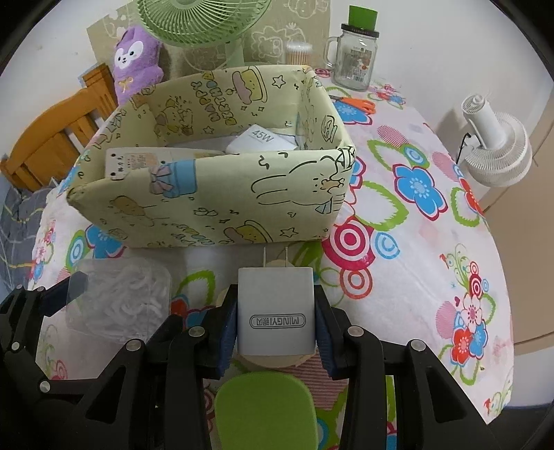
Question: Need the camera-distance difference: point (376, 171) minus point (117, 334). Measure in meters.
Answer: by 0.118 m

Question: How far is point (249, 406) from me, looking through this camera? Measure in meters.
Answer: It's roughly 0.116 m from the lens.

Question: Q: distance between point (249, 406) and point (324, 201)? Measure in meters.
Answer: Estimated: 0.151 m.

